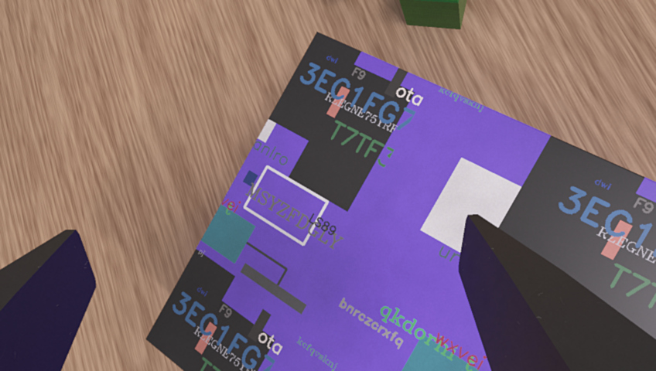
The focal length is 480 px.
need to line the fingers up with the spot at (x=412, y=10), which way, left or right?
right

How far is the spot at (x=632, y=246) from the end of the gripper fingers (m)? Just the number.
0.188

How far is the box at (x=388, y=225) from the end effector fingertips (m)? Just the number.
0.149

